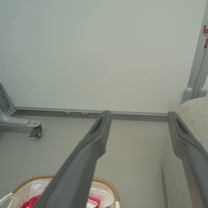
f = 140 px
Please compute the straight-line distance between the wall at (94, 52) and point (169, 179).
22.6 in
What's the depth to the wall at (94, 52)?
25.8 in
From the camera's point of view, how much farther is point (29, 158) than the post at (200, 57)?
6.9 in
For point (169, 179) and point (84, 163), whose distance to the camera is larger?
point (169, 179)
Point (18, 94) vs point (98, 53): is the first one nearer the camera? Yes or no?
no
